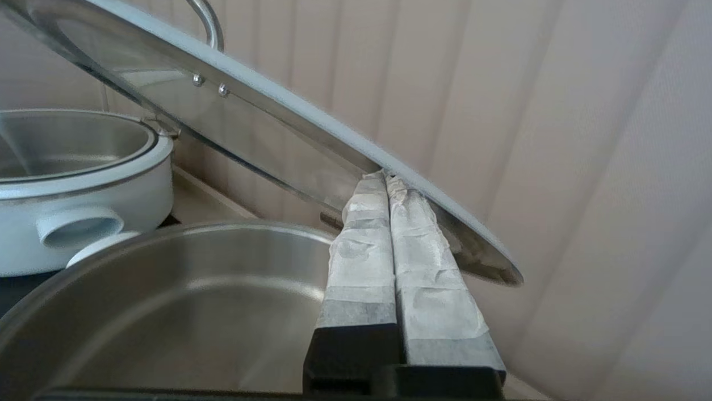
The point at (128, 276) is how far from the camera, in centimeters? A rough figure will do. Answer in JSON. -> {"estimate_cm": 34}
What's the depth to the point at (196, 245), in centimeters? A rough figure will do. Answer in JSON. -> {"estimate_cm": 38}
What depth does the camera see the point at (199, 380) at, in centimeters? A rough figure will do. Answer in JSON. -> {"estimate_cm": 34}
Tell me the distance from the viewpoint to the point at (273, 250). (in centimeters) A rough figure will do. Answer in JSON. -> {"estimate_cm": 41}
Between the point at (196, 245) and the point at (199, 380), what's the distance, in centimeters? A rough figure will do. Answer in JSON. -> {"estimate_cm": 13}
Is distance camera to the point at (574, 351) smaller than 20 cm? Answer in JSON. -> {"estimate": false}
